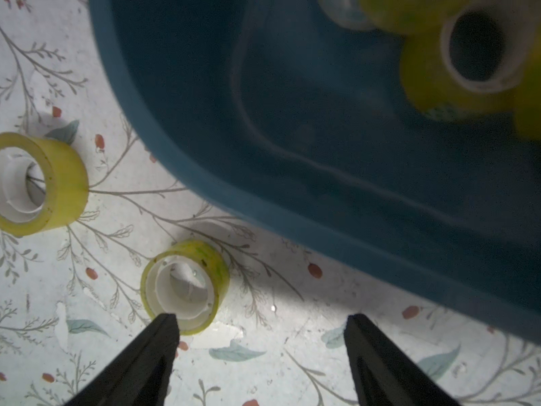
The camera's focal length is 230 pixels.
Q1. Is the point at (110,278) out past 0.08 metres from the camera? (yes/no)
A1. Yes.

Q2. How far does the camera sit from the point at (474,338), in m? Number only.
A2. 0.117

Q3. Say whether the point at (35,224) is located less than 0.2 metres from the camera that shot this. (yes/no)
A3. Yes.

